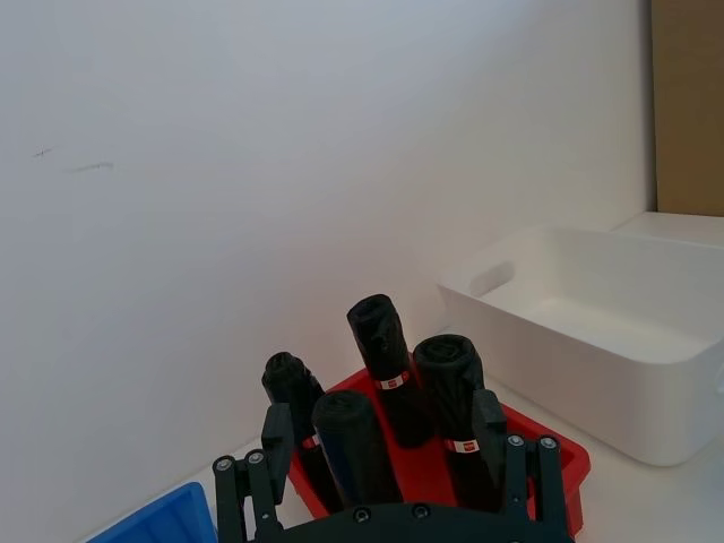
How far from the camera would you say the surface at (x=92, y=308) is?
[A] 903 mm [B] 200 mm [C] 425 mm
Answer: C
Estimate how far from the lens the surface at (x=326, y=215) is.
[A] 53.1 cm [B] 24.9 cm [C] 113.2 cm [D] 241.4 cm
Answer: A
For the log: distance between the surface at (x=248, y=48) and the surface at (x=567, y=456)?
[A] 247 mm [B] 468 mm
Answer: B
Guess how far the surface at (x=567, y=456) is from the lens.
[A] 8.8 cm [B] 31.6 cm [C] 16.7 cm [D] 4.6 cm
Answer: B
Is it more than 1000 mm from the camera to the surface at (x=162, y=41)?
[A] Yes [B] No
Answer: B
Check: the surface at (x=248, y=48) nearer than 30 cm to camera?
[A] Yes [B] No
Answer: B
